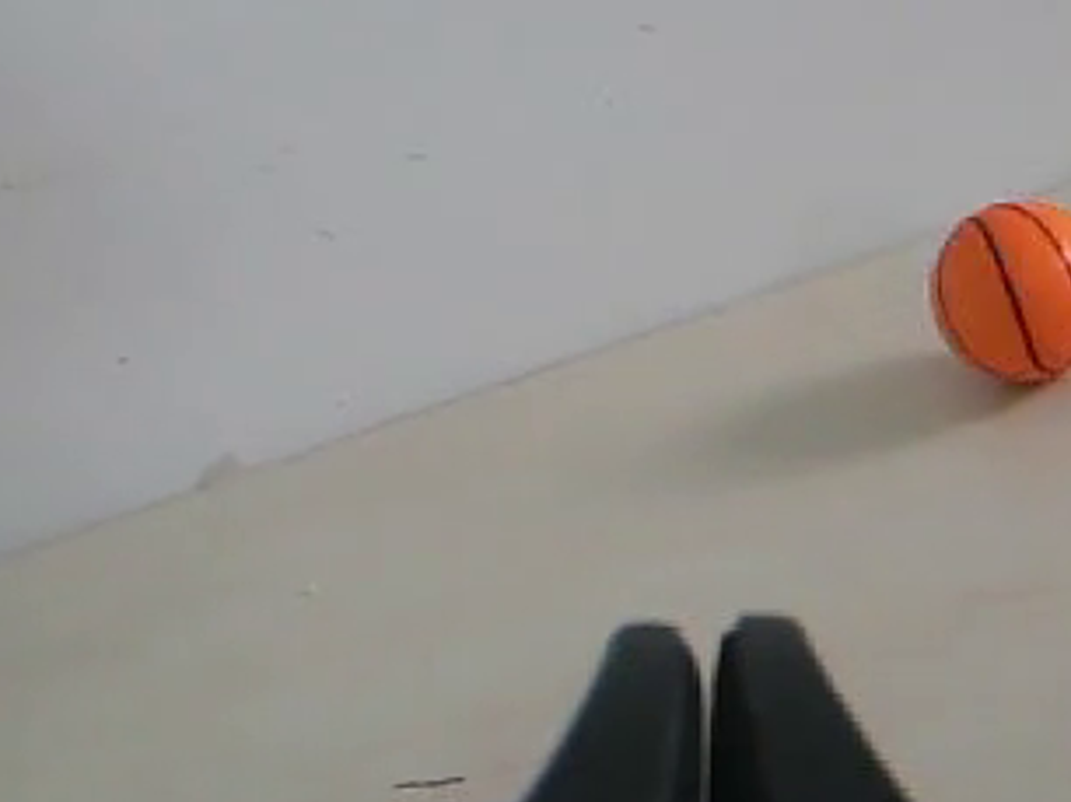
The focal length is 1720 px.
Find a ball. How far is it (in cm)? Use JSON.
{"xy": [1020, 278], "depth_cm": 55.4}
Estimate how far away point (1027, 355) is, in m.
0.560
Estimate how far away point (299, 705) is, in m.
0.564
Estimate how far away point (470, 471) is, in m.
0.669
